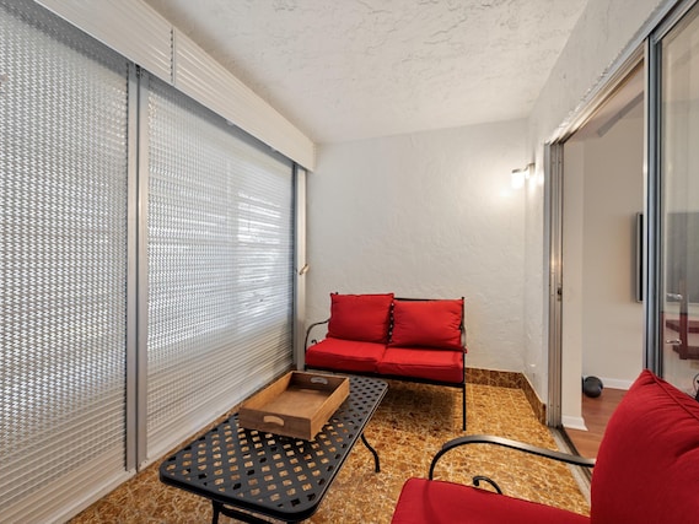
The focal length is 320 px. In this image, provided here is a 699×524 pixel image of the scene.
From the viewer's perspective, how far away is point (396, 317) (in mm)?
2938

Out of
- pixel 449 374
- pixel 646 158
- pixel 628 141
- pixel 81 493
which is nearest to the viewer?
pixel 646 158

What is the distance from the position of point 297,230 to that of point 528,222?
2.28m

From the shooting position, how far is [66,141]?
4.79 ft

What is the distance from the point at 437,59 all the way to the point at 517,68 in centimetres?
60

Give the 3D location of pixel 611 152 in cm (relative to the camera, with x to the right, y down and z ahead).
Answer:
(243, -102, 301)

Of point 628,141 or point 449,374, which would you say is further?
point 628,141

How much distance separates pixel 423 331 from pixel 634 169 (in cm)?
243

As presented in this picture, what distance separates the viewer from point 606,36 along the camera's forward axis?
1506mm

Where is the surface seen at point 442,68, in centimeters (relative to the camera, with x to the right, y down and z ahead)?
(65, -136, 224)

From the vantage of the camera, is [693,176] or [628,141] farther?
[628,141]

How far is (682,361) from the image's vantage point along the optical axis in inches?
44.0

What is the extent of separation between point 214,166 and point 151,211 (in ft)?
2.24

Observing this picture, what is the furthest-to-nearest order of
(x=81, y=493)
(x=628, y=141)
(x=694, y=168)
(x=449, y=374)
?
(x=628, y=141), (x=449, y=374), (x=81, y=493), (x=694, y=168)

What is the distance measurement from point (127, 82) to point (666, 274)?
8.79 ft

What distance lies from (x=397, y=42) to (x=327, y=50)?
45 centimetres

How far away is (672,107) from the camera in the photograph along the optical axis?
3.82 ft

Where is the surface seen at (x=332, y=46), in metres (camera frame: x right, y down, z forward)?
(-0.11, -1.36, 1.99)

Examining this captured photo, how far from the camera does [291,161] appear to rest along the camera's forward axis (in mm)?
3477

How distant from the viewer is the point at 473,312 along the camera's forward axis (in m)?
3.20

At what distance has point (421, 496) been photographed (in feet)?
3.43

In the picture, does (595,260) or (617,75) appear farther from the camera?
(595,260)

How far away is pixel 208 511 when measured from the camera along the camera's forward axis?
1.55 m
